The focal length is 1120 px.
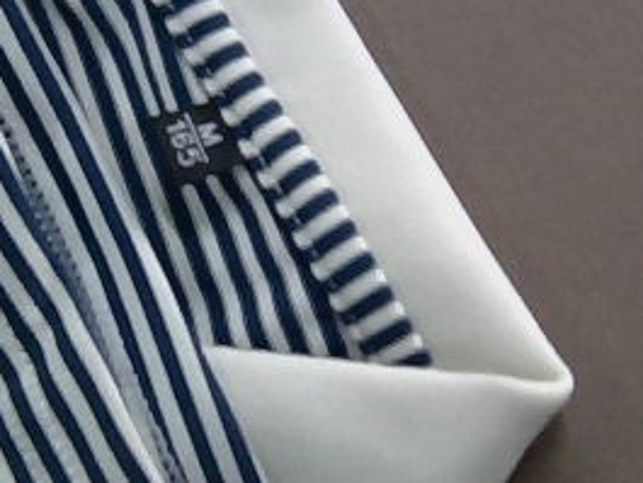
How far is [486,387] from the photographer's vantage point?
0.635 feet

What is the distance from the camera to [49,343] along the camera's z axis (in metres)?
0.203

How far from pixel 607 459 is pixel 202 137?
0.095m

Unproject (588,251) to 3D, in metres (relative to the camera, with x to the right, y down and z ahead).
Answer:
(0.050, 0.002, 0.211)

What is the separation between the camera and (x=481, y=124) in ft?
0.714

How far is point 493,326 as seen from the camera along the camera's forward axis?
20.2 cm

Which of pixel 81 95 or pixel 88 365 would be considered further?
pixel 81 95

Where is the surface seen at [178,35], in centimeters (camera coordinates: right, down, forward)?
(-2.7, -3.9, 21.8)

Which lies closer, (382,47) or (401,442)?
(401,442)

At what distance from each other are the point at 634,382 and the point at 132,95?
10.9cm

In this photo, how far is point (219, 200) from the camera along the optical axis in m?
0.212

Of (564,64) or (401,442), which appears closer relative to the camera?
(401,442)

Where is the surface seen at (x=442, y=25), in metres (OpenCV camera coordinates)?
(0.023, -0.041, 0.223)

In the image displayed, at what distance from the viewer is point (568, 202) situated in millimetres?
214

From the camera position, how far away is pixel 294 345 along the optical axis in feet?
0.668

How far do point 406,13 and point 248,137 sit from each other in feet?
0.133

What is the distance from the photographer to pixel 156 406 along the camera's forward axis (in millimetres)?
199

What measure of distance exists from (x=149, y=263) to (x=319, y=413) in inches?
1.67

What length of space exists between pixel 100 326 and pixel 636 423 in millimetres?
100

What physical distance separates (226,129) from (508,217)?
0.055 meters

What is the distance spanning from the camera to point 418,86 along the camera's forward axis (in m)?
0.220
